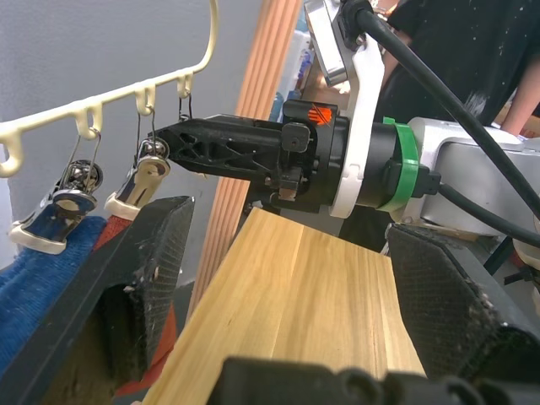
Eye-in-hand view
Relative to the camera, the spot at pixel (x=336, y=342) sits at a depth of 0.38 metres.
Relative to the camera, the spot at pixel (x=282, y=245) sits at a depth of 0.51 metres.
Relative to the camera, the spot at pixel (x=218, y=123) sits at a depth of 0.15 metres.
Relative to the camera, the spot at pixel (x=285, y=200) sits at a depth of 0.16 metres.
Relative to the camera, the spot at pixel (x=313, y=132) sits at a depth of 0.15 metres.
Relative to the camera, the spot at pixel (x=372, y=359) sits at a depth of 0.38 metres.
